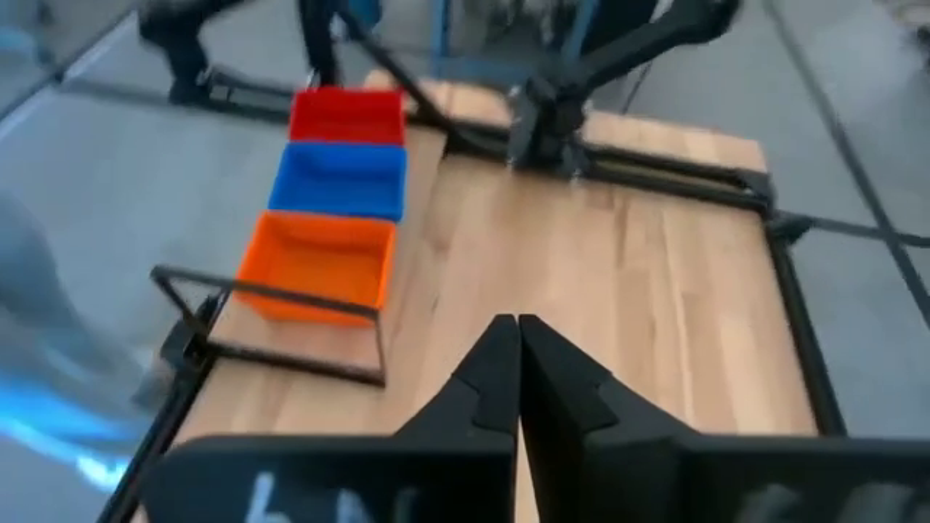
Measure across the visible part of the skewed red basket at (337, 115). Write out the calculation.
Actual span ≈ 15.5 cm
Edges: (291, 112), (403, 118)
Span in pixels = √((403 - 291)² + (118 - 112)²) = 112 px
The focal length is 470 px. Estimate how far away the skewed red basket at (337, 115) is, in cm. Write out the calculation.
Distance from the camera = focal length × actual span / span in pixels = 470 × 15.5 / 112 = 65.0 cm
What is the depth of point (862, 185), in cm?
211.0
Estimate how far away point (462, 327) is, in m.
0.60
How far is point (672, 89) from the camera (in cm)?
242.6
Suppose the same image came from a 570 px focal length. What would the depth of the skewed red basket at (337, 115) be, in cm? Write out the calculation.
Distance from the camera = focal length × actual span / span in pixels = 570 × 15.5 / 112 = 78.9 cm
